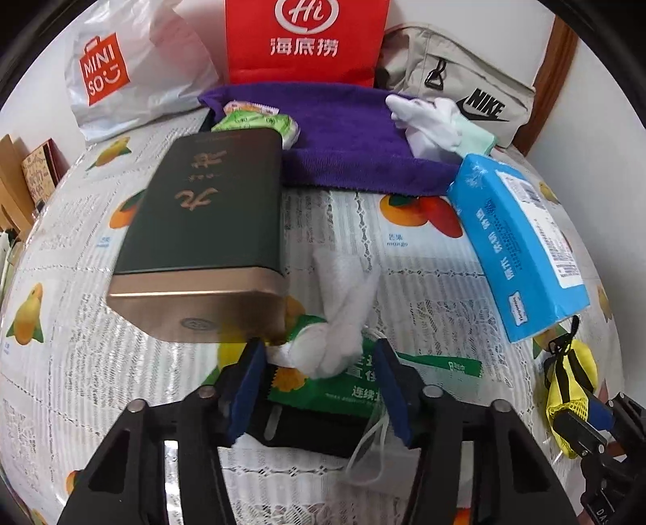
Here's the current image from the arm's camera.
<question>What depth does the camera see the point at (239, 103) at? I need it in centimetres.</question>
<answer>24.4 centimetres</answer>
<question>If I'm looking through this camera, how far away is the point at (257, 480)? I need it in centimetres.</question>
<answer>9.4 centimetres</answer>
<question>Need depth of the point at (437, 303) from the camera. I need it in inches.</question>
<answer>6.2 inches</answer>
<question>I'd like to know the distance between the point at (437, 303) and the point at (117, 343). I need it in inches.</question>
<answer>8.5 inches</answer>
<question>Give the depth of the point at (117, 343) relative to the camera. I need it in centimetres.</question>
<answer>11.6 centimetres</answer>
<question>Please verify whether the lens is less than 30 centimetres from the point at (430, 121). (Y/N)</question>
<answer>Y</answer>
